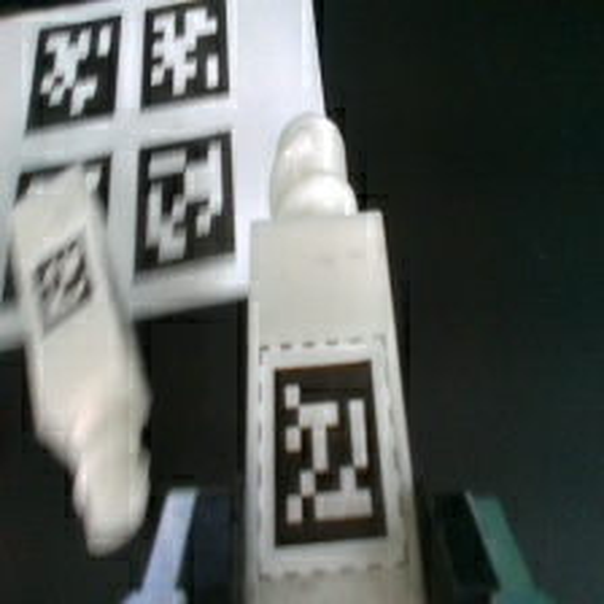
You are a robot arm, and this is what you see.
Guess how far the surface at <128, 246> is from the lens. Reply in plain English. Seen from the camera, the surface at <128, 246> lies at a depth of 7.6 in.
Depth check: which is nearer the camera, the surface at <470, 416> or the surface at <572, 90>? Reply in plain English. Between the surface at <470, 416> and the surface at <572, 90>, the lens is nearest to the surface at <470, 416>.
the camera and the surface at <238, 411> less than 9 in apart? yep
distance from camera to the surface at <33, 128>? Reply in plain English. The z-distance from the camera to the surface at <33, 128> is 8.6 in.
